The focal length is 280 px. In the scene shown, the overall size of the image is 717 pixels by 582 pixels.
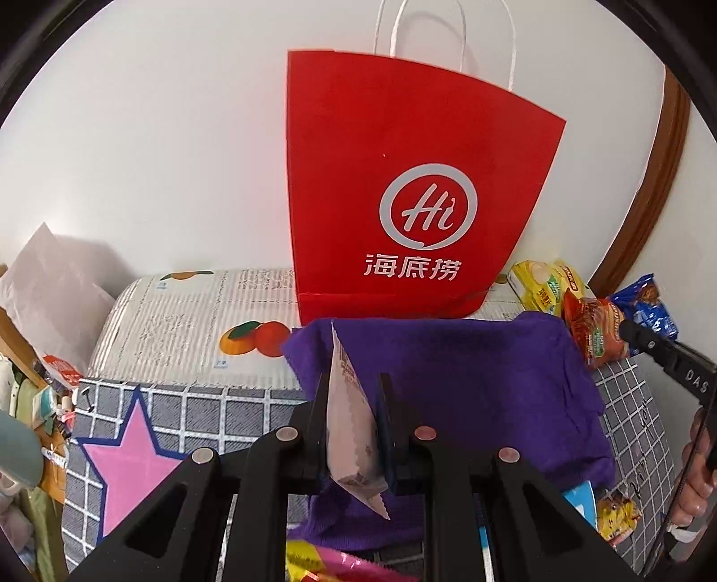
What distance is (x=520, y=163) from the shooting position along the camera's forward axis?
6.76 inches

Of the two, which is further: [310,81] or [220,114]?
[220,114]

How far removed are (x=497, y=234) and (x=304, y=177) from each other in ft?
0.596

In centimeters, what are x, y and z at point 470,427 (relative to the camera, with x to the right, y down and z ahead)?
(11.7, 11.7, 23.9)

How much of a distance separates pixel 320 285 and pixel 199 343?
0.155 metres

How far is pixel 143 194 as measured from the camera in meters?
0.254

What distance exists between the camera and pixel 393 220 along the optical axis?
0.703ft

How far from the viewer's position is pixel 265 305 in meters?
0.328

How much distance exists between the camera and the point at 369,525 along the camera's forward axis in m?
0.164

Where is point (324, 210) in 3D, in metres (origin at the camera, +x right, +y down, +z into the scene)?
(-0.022, -0.078, 0.204)

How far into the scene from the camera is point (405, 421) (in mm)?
81

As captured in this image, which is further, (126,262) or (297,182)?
(126,262)

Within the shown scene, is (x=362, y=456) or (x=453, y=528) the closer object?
(x=453, y=528)

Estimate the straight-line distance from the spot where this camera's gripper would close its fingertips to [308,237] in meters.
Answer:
0.138

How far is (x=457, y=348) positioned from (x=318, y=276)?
17.0 cm

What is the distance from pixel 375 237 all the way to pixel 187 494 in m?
0.218

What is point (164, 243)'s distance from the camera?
31.3cm

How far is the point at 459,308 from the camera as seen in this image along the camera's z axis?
311 mm

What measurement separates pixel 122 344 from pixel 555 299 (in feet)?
1.930

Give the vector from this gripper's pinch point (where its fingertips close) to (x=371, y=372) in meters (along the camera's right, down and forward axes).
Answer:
(0.019, 0.027, 0.137)

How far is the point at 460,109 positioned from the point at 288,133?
0.394 feet

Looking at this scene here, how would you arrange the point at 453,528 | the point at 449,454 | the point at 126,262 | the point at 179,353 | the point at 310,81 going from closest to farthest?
the point at 453,528
the point at 449,454
the point at 310,81
the point at 179,353
the point at 126,262

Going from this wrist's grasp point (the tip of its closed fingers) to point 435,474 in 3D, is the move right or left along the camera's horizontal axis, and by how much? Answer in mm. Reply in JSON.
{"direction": "right", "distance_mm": 21}

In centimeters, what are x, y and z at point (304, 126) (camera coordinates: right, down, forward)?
(-3.1, -12.0, 14.9)

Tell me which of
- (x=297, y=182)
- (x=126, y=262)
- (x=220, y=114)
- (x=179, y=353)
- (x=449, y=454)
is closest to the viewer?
(x=449, y=454)

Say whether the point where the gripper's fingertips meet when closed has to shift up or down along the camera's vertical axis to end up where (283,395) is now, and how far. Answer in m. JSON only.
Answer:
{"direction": "down", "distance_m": 0.047}

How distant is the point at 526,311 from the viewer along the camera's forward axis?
337 mm
